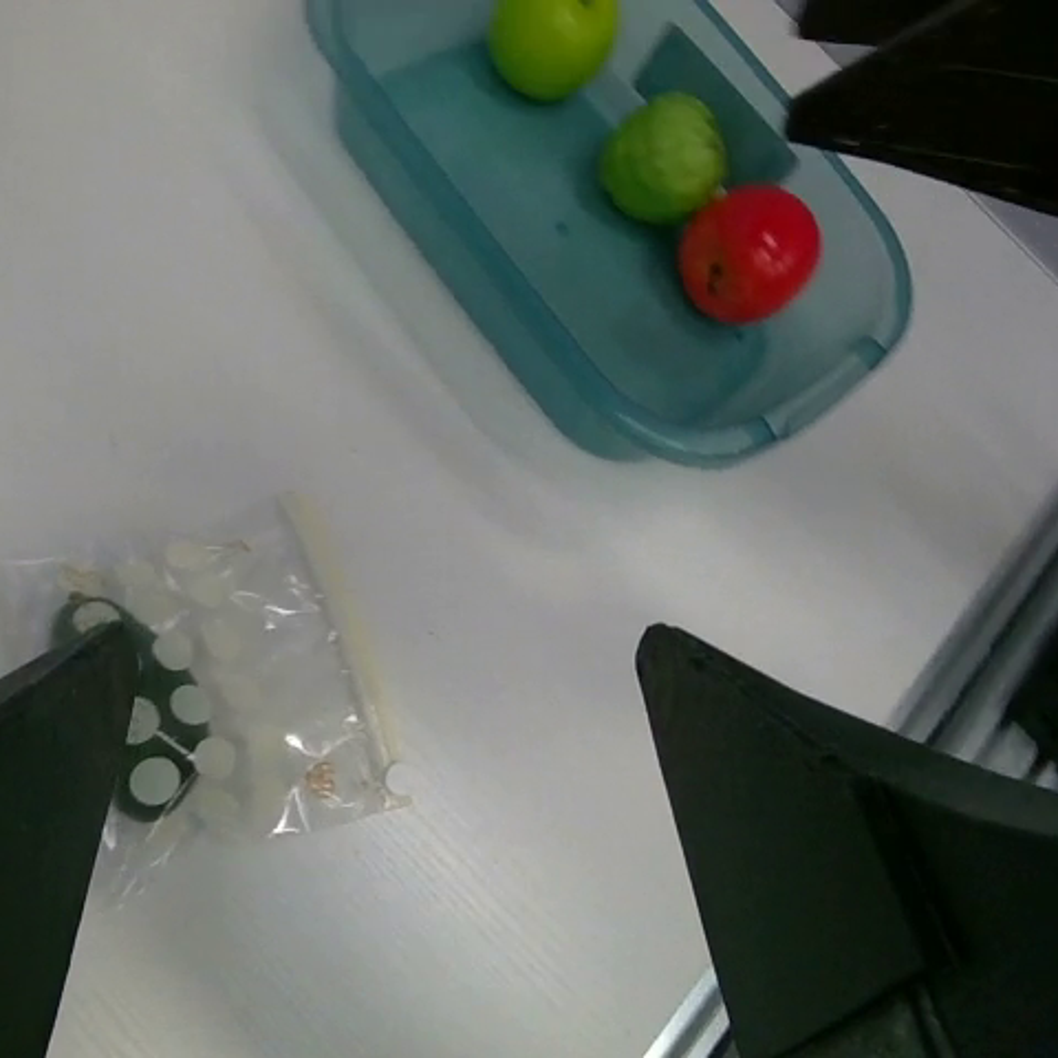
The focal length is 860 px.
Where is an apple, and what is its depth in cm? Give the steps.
Pixel: (549, 45)
Endpoints: (490, 50), (611, 50)
Span in pixels = 611 - 490 = 121 px
True span ≈ 7.6 cm
Distance from the camera = focal length · true span / span in pixels = 860 · 7.6 / 121 = 54.0 cm
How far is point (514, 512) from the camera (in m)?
0.477
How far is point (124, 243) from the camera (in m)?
0.473
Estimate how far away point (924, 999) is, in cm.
7.1
